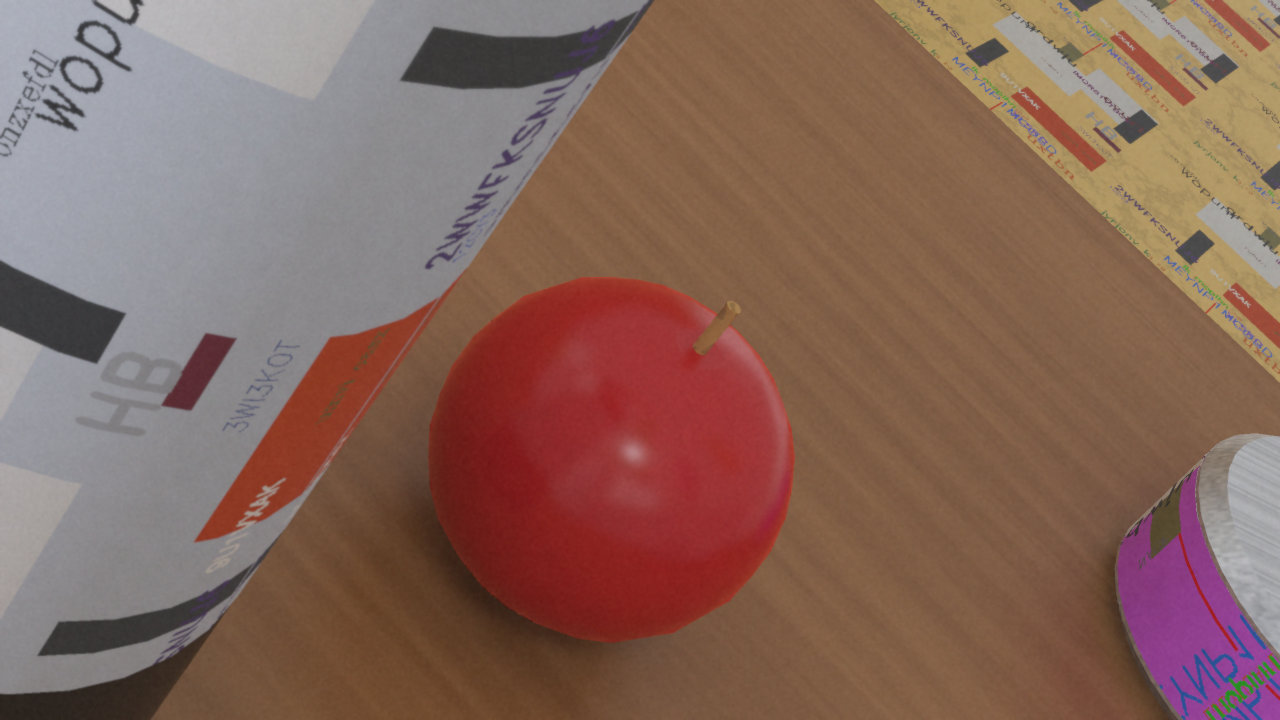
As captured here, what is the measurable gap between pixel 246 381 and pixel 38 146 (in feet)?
0.121

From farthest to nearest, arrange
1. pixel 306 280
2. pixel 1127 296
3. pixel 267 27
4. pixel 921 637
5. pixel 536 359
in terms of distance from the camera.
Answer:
pixel 1127 296, pixel 921 637, pixel 536 359, pixel 306 280, pixel 267 27

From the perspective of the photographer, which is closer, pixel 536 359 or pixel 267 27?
pixel 267 27

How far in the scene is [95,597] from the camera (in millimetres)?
262

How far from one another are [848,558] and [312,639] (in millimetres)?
125

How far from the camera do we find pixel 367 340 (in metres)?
0.249

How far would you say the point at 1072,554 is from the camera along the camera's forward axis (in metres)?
0.485

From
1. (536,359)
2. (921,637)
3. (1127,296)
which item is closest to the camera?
(536,359)

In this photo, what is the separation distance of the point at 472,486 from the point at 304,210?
0.461 ft

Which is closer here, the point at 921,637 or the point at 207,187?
the point at 207,187

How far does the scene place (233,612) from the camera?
13.88 inches

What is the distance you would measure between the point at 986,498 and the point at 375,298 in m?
0.263

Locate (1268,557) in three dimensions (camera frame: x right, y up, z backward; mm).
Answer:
(124, -39, -456)

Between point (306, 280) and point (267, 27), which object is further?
point (306, 280)

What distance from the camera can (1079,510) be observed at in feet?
1.635

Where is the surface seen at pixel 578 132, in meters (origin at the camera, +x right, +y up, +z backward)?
(-0.013, 0.049, -0.494)

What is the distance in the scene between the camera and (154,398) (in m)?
0.238

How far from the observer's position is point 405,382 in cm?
40.9

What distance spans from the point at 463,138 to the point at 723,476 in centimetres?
14.0

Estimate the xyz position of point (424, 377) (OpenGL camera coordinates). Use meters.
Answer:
(-0.038, -0.003, -0.413)

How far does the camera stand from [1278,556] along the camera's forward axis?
45.8 cm

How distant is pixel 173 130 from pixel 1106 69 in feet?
8.160

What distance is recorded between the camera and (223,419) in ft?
0.803
